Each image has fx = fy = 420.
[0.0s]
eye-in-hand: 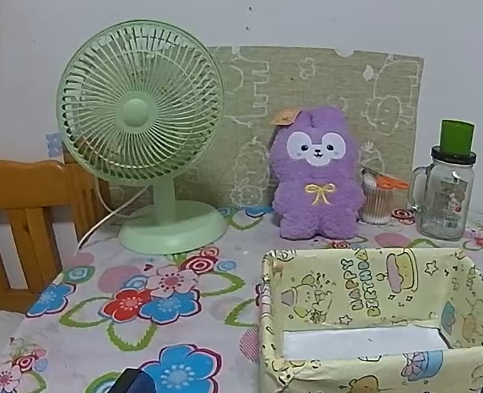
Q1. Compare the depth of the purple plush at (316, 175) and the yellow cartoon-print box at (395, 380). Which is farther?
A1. My answer is the purple plush.

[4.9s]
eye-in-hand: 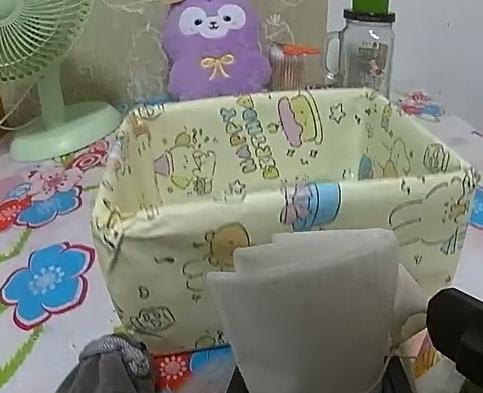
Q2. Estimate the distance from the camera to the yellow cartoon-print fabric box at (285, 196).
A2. 7.2 inches or so.

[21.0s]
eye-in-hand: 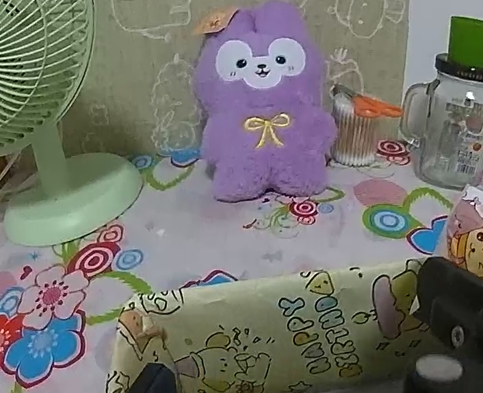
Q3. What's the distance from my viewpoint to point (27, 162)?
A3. I'd estimate 21.4 inches.

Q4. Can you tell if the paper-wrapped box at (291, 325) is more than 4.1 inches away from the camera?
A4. yes

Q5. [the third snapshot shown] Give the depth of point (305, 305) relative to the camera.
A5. About 7.1 inches from the camera.

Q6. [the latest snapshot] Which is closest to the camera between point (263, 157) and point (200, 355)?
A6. Closer: point (200, 355)

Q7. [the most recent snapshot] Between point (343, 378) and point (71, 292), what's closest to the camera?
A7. I'd say point (343, 378).

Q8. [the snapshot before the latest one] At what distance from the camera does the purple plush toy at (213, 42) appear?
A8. Roughly 21.0 inches from the viewpoint.

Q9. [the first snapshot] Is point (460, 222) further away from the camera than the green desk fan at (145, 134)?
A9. yes

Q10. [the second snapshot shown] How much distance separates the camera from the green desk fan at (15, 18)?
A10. It's 15.1 inches away.

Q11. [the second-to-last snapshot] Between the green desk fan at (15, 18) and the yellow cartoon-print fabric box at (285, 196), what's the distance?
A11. I get 15.4 inches.

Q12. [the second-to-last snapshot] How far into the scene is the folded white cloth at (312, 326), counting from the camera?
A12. Close to 3.5 inches.

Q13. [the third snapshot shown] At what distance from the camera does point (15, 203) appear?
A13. Looks like 17.3 inches.

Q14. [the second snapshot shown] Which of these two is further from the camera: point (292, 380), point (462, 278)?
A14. The more distant is point (462, 278).

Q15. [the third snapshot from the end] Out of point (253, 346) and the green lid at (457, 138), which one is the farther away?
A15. the green lid at (457, 138)

